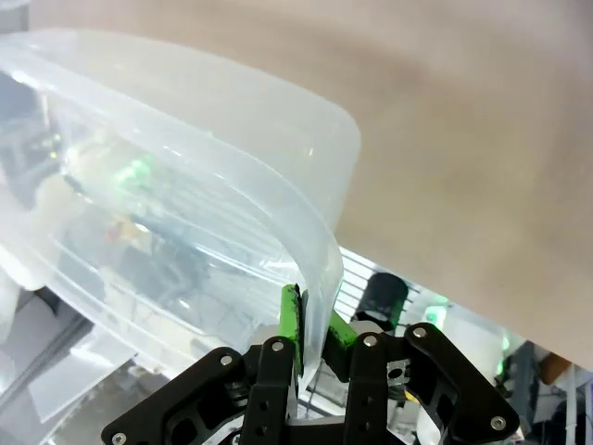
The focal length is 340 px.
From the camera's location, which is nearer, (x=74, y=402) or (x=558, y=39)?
(x=558, y=39)

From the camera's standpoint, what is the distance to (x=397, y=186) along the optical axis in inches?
13.16

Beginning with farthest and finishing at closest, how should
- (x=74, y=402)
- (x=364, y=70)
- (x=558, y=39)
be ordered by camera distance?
1. (x=74, y=402)
2. (x=364, y=70)
3. (x=558, y=39)

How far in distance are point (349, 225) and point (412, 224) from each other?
0.243 ft

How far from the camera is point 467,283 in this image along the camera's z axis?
35.2cm

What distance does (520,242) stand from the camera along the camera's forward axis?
0.298m

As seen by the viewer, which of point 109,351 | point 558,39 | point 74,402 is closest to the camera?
point 558,39

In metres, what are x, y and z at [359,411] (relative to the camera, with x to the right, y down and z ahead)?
(0.015, 0.047, 0.078)

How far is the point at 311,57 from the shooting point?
0.987 feet

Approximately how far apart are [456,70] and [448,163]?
0.292 feet

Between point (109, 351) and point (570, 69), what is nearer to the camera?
point (570, 69)

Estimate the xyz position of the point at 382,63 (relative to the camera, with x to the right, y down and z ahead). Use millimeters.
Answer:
(74, -151, 275)

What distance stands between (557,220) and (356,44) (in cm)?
26.1

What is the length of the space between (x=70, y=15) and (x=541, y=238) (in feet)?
2.527

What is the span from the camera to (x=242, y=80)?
32.4 centimetres

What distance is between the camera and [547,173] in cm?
25.2

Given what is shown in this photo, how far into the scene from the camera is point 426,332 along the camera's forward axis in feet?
0.354

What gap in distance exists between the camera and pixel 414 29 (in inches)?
9.64

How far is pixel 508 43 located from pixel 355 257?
0.956 feet

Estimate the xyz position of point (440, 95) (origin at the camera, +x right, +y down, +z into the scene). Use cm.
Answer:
(12.5, -12.0, 26.7)

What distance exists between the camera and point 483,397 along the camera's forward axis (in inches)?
3.04

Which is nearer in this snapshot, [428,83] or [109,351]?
[428,83]
